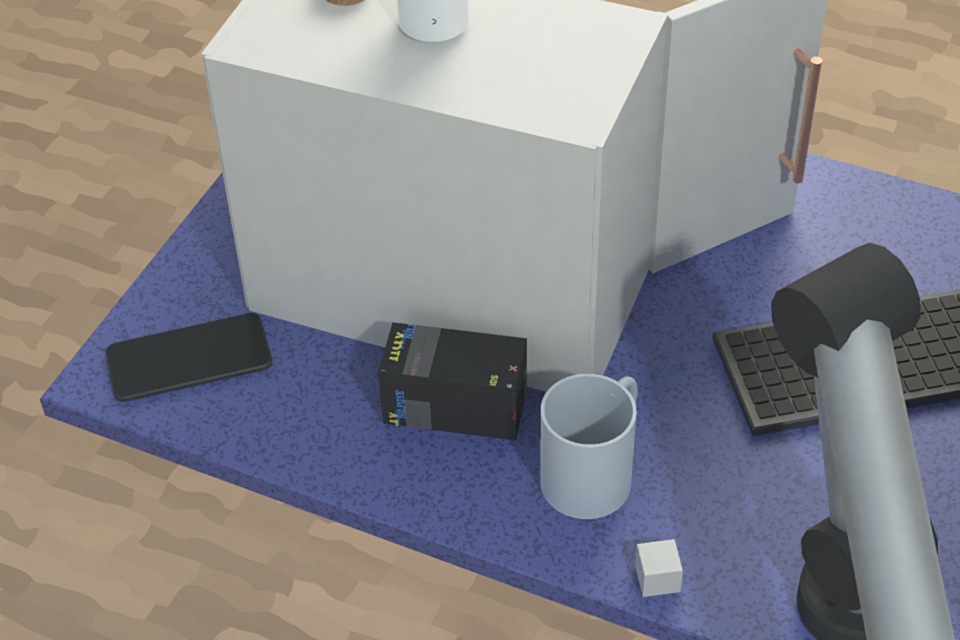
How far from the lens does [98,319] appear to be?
290.4 centimetres

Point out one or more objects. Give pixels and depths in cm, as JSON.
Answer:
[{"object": "phone", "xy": [188, 357], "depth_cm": 172.2}, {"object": "box", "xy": [453, 380], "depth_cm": 160.2}]

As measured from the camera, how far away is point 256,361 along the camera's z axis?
1717 mm

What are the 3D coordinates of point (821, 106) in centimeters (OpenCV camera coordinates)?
(64.8, -40.5, 323.7)

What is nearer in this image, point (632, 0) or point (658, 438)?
point (658, 438)

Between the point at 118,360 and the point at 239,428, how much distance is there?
15.4cm

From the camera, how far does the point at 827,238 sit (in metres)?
1.83

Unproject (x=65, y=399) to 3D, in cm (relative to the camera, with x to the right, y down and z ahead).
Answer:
(-41.3, 7.9, 169.9)

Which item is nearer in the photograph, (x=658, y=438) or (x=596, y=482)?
(x=596, y=482)

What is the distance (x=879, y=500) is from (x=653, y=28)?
52.8 centimetres

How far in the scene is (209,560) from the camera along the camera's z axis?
2564mm

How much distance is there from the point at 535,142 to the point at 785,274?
0.45m

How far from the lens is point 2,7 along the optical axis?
350.1cm

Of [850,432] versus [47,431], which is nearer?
[850,432]

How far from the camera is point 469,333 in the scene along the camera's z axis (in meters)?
1.64

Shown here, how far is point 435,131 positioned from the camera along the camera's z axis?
149.0 cm

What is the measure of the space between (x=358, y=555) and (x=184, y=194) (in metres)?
0.87

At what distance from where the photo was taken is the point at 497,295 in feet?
5.30
